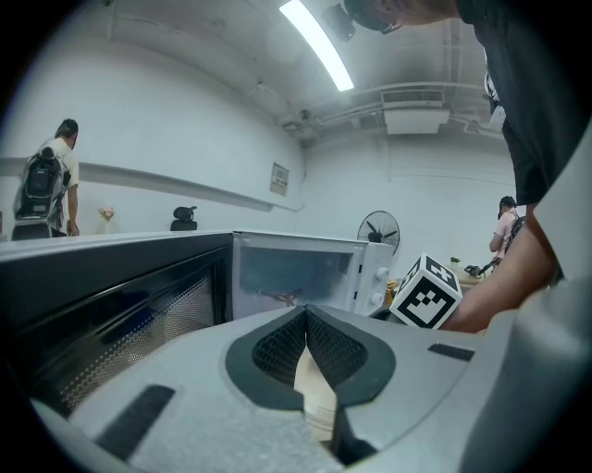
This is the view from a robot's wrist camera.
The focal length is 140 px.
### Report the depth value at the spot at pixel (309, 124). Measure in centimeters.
about 221.0 centimeters

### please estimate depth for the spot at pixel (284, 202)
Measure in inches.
about 104.7 inches

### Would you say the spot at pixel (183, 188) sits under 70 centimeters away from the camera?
no

